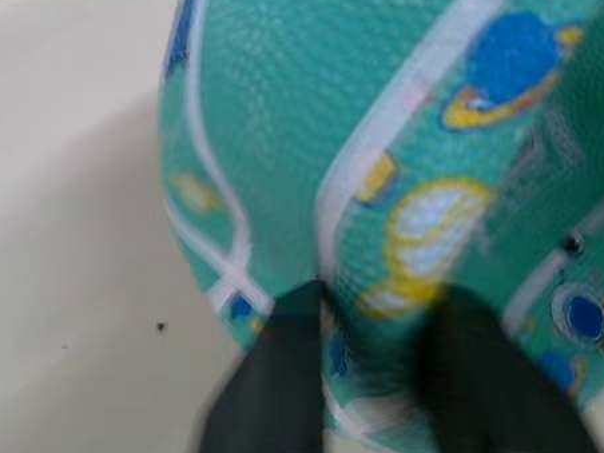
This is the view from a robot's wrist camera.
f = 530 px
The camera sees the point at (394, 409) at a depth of 9 cm.
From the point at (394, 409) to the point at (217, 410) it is 3 cm.
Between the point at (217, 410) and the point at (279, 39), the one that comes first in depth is the point at (217, 410).
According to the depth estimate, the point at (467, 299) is 8 cm from the camera.
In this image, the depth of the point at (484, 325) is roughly 7 cm.
